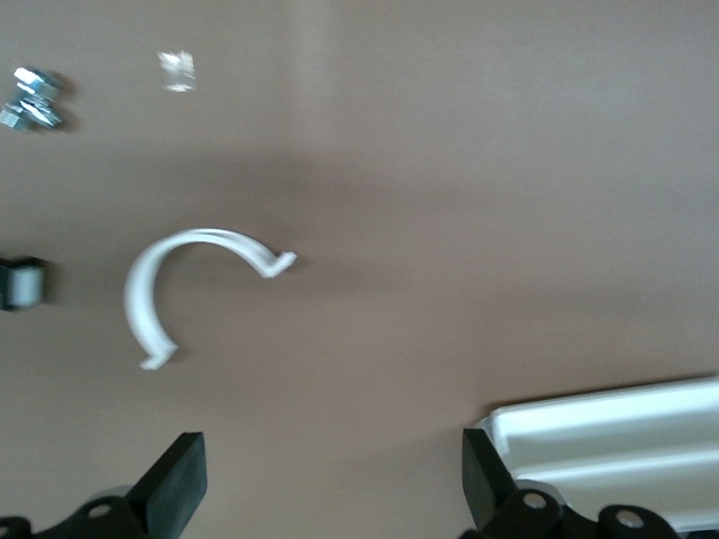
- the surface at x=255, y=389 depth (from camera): 48.8 centimetres
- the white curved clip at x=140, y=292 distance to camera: 44.0 centimetres
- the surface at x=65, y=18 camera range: 37.0 centimetres
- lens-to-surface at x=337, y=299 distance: 44.8 centimetres
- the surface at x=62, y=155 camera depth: 40.9 centimetres
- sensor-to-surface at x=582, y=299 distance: 44.1 centimetres
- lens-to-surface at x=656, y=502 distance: 39.7 centimetres
